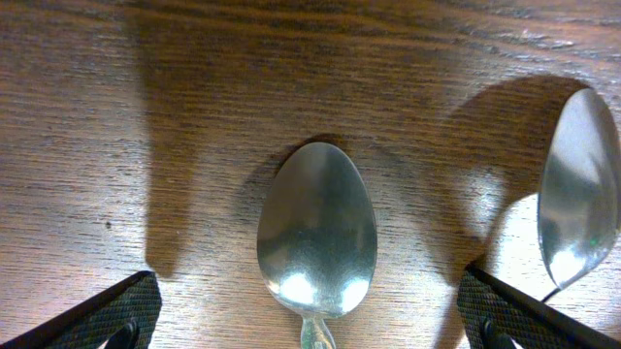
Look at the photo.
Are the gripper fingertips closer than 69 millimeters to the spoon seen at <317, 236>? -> Yes.
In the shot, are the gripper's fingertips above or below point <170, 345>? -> Above.
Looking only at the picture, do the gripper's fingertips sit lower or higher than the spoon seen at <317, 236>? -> Lower.
